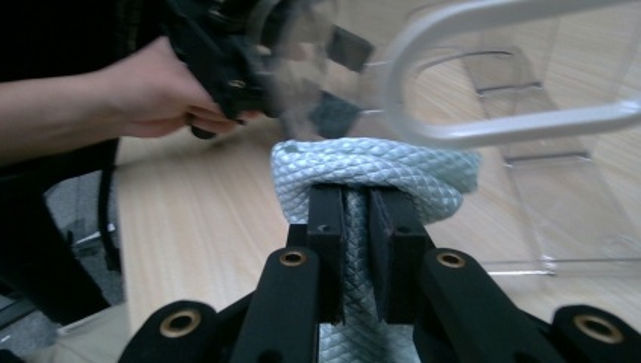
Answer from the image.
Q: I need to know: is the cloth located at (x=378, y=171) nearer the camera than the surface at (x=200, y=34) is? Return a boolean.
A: True
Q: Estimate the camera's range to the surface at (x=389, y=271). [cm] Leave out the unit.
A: 7.3
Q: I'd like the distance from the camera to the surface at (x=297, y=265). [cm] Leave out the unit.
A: 6.6
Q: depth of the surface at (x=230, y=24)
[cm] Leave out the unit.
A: 18.7
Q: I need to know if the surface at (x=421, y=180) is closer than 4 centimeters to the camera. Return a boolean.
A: False
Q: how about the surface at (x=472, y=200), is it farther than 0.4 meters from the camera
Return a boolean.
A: False
